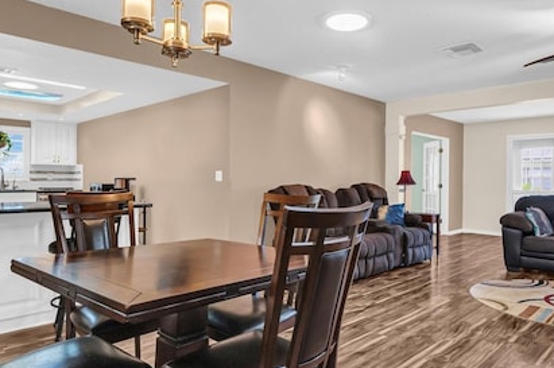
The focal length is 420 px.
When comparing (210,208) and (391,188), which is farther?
(391,188)

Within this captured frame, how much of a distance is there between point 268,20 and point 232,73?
1.18 m

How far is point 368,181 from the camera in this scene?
21.5ft

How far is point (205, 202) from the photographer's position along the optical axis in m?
4.97

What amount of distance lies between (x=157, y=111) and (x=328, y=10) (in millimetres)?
3321

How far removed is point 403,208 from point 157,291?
16.7 ft

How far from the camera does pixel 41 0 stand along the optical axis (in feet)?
10.7

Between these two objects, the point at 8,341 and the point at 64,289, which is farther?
the point at 8,341

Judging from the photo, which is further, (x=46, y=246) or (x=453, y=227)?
(x=453, y=227)

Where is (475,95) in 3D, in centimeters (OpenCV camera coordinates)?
(283, -126, 585)

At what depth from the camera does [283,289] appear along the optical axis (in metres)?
1.20

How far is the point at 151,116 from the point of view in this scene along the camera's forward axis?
236 inches

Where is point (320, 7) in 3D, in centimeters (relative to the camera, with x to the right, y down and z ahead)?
(34, -133, 322)

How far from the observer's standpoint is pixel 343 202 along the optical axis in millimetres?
5681

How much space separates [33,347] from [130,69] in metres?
2.55

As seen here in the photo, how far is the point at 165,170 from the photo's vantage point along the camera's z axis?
5.66m

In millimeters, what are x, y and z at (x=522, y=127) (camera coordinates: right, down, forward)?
(4995, -1143, 8275)

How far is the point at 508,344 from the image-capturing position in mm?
2868

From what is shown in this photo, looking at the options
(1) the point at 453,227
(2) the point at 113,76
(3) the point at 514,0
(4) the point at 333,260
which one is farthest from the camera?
(1) the point at 453,227

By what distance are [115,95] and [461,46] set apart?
4261mm

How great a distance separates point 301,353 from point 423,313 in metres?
2.67

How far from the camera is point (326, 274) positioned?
1265 millimetres

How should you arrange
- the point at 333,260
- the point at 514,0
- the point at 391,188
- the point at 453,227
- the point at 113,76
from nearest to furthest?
1. the point at 333,260
2. the point at 514,0
3. the point at 113,76
4. the point at 391,188
5. the point at 453,227
